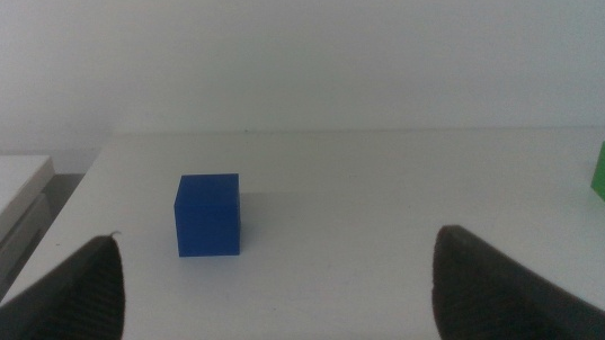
Looking at the blue cube at <207, 214>, how wide is it? Report lengths in cm. Tell me briefly.
Somewhere near 5.2 cm.
